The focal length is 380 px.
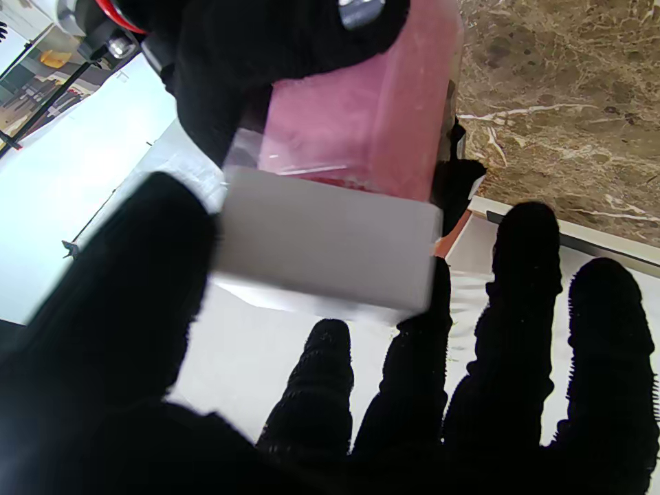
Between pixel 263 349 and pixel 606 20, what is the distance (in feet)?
2.463

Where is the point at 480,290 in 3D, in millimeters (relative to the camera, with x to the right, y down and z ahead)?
(261, 74, 619)

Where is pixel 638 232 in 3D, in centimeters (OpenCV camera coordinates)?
(37.1, -1.8, 41.0)

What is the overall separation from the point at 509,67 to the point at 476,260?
383mm

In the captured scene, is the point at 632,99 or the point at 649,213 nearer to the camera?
the point at 632,99

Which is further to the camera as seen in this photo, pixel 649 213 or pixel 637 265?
pixel 637 265

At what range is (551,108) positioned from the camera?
13.29 inches

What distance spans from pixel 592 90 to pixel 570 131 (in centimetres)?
5.8

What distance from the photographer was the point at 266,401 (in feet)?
2.431

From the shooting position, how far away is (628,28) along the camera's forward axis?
23.6 centimetres

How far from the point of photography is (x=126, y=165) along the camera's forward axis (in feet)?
8.753

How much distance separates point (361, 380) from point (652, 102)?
558 millimetres

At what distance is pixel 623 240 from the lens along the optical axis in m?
0.444

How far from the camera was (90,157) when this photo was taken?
2604 millimetres

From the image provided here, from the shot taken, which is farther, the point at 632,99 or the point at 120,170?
the point at 120,170

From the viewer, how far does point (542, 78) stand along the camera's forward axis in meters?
0.315

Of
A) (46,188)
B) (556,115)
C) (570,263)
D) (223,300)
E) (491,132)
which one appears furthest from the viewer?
(46,188)

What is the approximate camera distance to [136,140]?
263.4 centimetres

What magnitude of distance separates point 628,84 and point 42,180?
3.109 meters

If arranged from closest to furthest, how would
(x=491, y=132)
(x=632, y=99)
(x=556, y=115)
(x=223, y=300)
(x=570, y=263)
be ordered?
(x=632, y=99), (x=556, y=115), (x=491, y=132), (x=570, y=263), (x=223, y=300)

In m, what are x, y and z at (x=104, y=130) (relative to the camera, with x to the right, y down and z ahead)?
(-1.420, -0.744, 2.571)

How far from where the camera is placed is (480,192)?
562 millimetres

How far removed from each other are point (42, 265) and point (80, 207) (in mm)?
506
